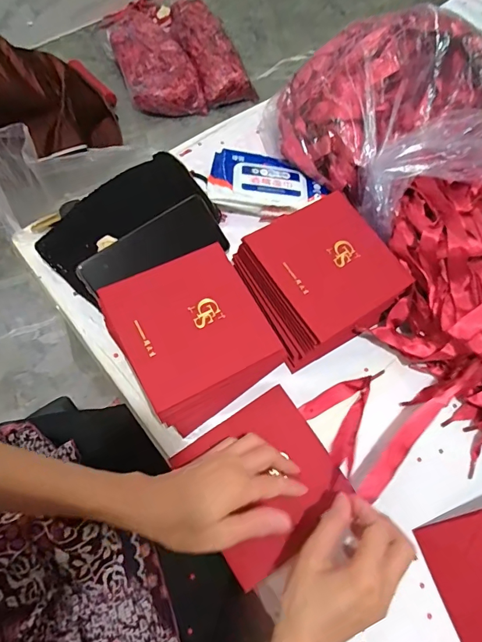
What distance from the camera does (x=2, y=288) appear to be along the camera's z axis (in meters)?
1.326

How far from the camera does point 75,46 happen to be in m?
1.747

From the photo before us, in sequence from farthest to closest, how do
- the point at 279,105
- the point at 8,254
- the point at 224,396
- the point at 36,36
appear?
the point at 36,36
the point at 8,254
the point at 279,105
the point at 224,396

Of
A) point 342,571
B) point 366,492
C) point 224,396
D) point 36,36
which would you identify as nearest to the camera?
point 342,571

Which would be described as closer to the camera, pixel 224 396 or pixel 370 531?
pixel 370 531

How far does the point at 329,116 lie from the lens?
0.506 meters

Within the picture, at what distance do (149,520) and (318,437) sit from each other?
0.646ft

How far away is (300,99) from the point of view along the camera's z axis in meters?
0.520

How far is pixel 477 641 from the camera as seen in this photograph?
1.253 ft

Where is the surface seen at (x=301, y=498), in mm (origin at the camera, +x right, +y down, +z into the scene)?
(59, 174, 406)

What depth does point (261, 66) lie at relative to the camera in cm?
174.5

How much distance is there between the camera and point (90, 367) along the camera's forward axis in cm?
125.1

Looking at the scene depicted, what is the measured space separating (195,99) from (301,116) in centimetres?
115.2

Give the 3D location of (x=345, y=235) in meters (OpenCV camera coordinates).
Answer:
(0.116, -0.095, 0.461)

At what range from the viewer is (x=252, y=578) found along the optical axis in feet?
1.267

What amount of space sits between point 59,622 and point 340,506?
0.287 metres

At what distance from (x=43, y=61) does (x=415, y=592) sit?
1.827 meters

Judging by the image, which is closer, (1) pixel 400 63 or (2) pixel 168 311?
(2) pixel 168 311

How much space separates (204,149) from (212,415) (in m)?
0.360

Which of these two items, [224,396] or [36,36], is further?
[36,36]

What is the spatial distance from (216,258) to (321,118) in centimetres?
23.0

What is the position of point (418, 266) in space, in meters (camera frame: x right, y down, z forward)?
(0.199, -0.061, 0.467)

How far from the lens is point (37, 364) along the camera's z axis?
124.4 centimetres
